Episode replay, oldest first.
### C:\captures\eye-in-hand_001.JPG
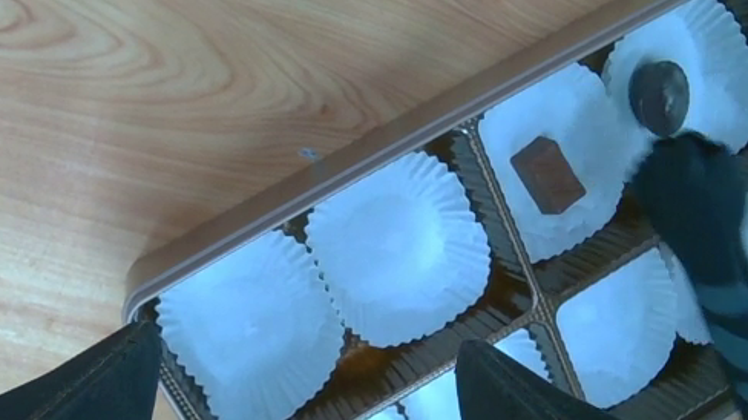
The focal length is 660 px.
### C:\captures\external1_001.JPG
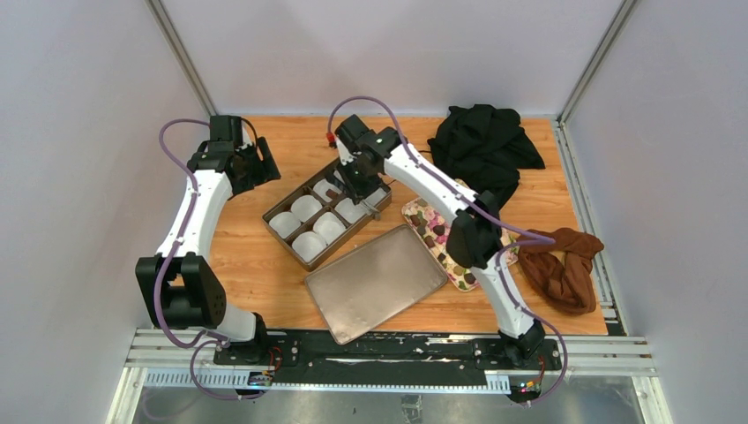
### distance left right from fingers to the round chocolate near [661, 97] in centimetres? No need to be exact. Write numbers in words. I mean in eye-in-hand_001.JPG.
seventeen centimetres to the right

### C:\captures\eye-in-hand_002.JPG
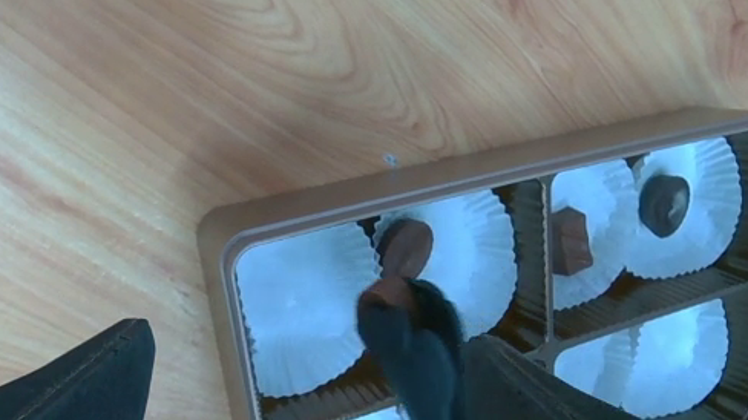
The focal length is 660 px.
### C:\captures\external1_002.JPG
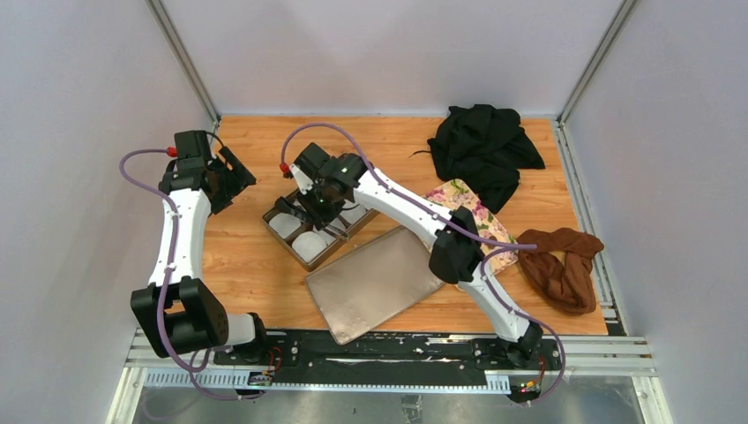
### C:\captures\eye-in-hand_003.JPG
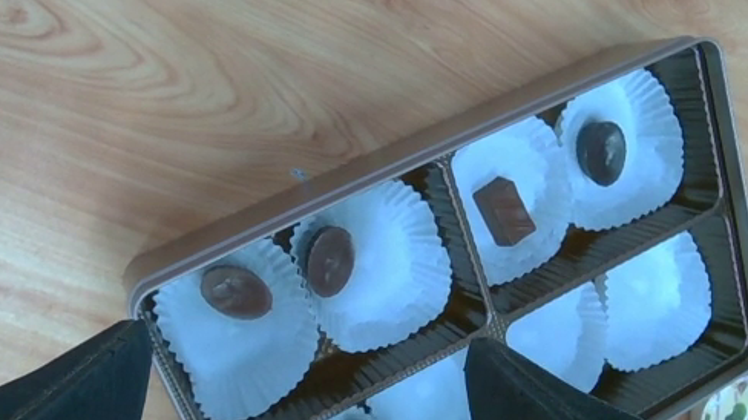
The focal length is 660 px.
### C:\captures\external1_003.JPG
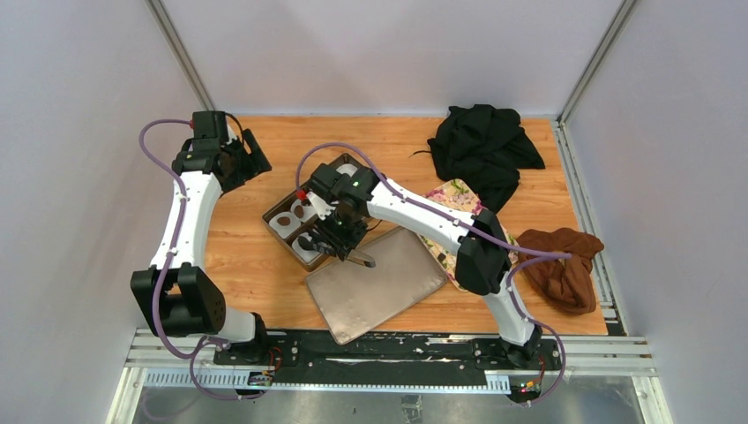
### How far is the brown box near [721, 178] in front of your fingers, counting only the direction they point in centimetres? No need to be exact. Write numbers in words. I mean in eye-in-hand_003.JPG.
nineteen centimetres

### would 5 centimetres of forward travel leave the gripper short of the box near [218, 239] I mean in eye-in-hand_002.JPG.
yes

